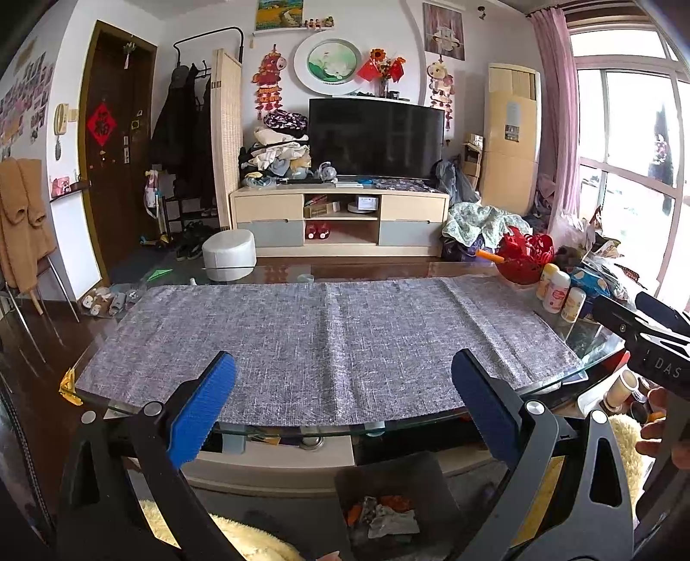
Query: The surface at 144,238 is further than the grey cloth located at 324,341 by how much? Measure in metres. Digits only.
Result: 1.49
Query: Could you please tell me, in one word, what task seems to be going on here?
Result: Tidying
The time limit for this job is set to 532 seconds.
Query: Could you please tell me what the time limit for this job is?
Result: 532 seconds
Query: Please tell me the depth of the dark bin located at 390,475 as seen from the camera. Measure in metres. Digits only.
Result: 0.37
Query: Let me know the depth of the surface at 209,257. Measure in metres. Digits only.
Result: 1.30
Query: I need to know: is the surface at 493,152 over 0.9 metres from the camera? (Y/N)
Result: Y
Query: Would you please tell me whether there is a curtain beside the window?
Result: Yes, a curtain hangs beside the window.
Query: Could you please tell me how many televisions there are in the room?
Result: There is one television.
